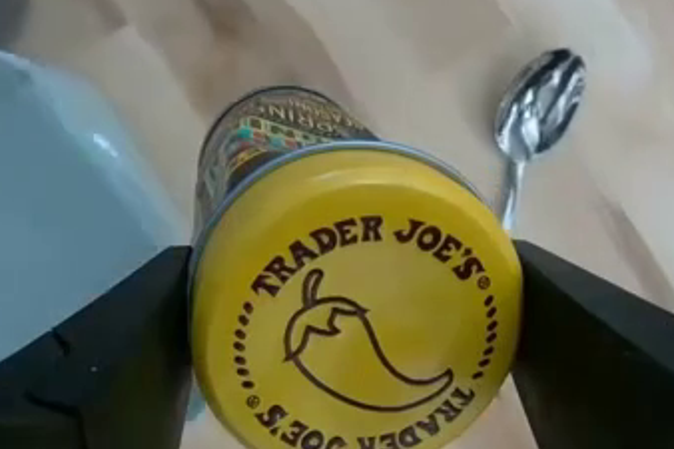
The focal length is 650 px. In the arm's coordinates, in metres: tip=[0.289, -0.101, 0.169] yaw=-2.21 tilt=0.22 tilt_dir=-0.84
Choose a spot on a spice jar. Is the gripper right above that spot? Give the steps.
Spice jar: pixel (276, 134)
Where the gripper would land: (359, 278)
Error right in the image ≈ -0.014 m
Error up in the image ≈ 0.022 m
Image right, in the arm's axes = (cos(yaw), sin(yaw)) = (cos(-2.21), sin(-2.21)) = (-0.597, -0.803)
Image up, in the arm's axes = (-sin(yaw), cos(yaw)) = (0.803, -0.597)
Move = error right × image right + error up × image up = -0.014 × (-0.597, -0.803) + 0.022 × (0.803, -0.597) = (0.026, -0.002) m
Target = tip + move = (0.289, -0.101) + (0.026, -0.002) = (0.315, -0.103) m
Length of the move = √(0.026² + (-0.002)²) = 0.026 m
Lined up (within 0.02 m)? 0.026 ≥ 0.02, so no
